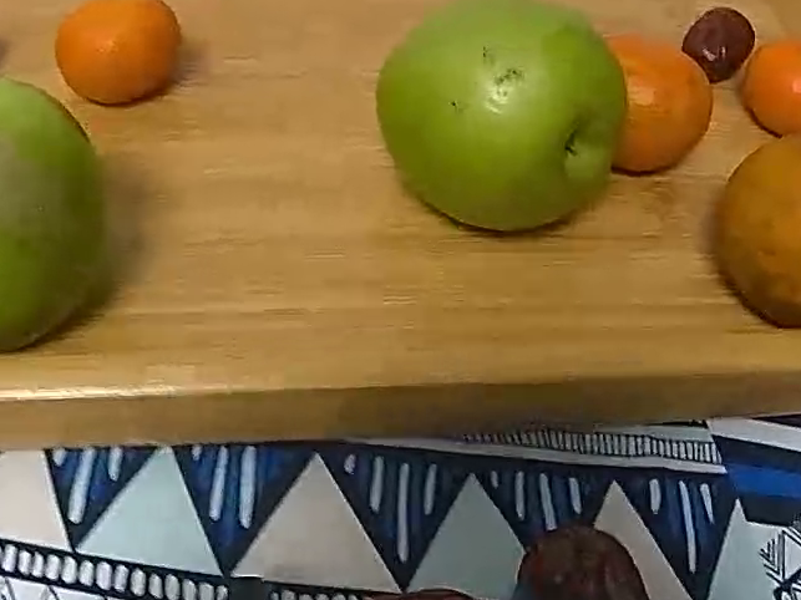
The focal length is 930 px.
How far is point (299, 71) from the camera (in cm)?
26.4
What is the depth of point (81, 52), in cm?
23.2
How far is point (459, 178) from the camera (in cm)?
20.5
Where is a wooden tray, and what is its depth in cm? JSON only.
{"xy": [289, 293], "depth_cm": 21.5}
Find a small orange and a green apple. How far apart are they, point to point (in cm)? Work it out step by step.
Small orange: pixel (123, 40), depth ≈ 23.3 cm
Green apple: pixel (503, 90), depth ≈ 19.3 cm
Gap in the image plane ≈ 10.1 cm
Depth gap = 23.3 − 19.3 = 4.0 cm
Distance = √(gap in the image plane² + depth gap²) = √(10.1² + 4.0²) = 10.9 cm
